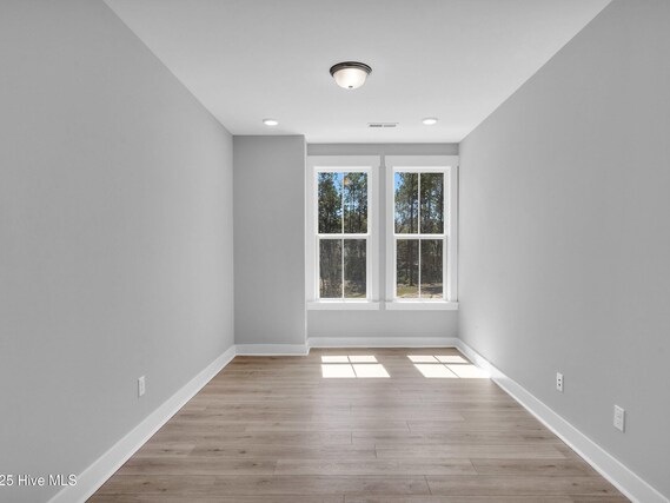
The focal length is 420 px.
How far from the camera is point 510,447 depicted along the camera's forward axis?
8.44ft

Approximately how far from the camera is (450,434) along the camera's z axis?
276 cm

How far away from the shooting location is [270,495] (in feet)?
6.90

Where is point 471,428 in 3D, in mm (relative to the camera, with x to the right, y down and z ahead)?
(942, 1217, 2854)

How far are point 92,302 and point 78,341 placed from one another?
8.3 inches

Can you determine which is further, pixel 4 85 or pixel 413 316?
pixel 413 316

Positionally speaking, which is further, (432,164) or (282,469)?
(432,164)

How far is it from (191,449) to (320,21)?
2.70 metres

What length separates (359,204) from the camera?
17.4 feet

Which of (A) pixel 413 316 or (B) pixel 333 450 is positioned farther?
(A) pixel 413 316

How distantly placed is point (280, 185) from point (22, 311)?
134 inches

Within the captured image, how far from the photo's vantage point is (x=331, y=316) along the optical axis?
5281mm

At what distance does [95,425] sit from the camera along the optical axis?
2218 mm

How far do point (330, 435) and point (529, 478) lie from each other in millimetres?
1203

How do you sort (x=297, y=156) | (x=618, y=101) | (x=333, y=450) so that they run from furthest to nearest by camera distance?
(x=297, y=156), (x=333, y=450), (x=618, y=101)

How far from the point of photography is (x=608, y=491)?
2.08 metres

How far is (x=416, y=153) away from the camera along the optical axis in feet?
17.1

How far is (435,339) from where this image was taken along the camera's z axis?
17.1 feet

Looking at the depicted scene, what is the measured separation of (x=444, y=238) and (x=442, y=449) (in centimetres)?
318

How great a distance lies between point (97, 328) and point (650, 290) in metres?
2.74

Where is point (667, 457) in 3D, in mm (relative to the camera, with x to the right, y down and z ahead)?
(1484, 921, 1824)

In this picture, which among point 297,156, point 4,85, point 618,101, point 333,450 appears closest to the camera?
point 4,85

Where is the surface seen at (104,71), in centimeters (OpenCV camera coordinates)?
(-125, -98, 231)
